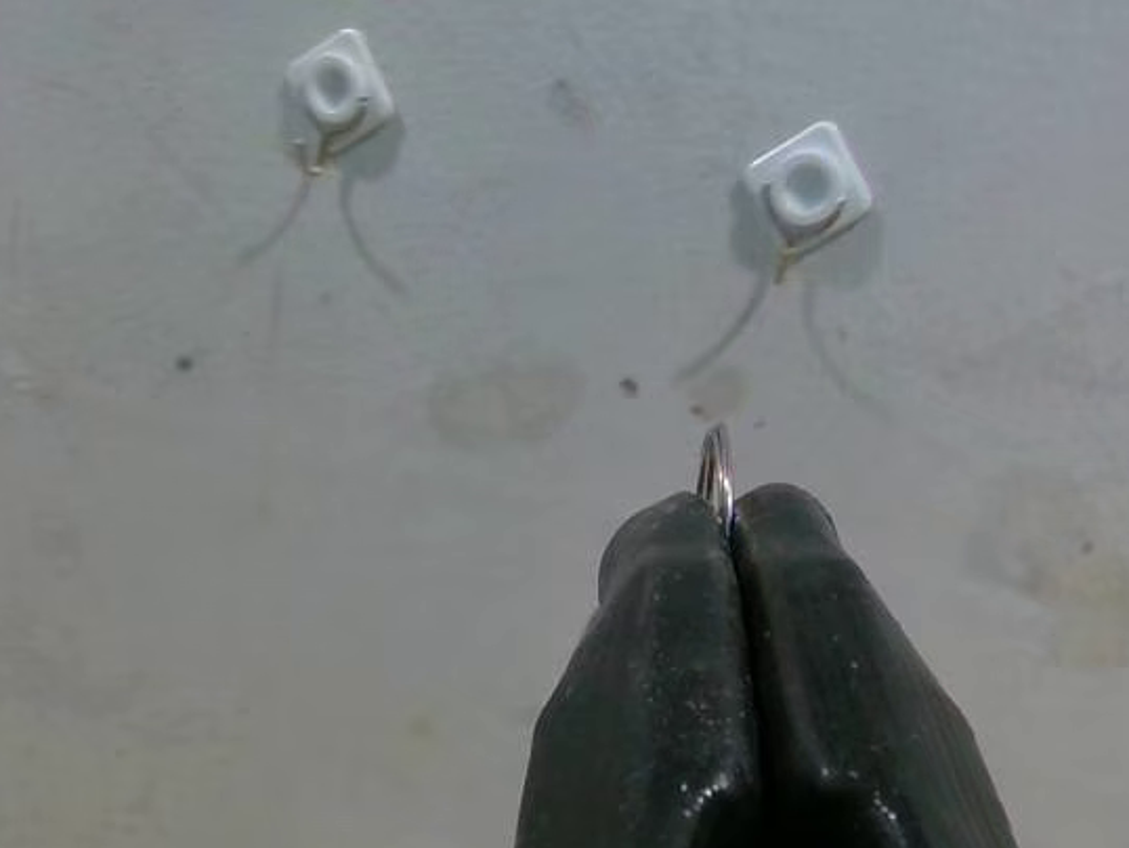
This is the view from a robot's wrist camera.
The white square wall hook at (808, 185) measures 4.2 centimeters across.
